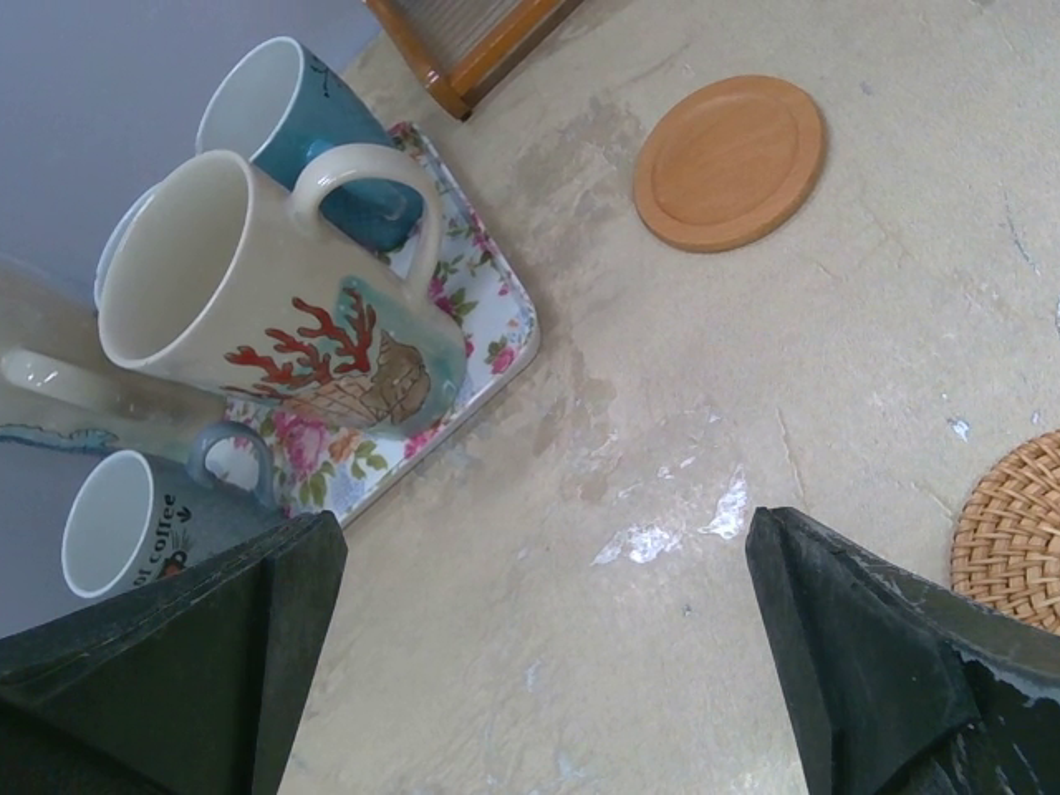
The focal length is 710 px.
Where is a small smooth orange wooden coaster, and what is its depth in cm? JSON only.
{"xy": [727, 169], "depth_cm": 32.0}
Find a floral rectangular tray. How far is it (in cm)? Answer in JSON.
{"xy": [338, 464], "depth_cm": 39.0}
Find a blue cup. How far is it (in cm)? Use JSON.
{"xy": [255, 115], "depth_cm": 37.8}
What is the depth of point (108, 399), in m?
0.362
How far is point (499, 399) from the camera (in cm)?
35.3
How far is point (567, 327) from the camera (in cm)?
34.6
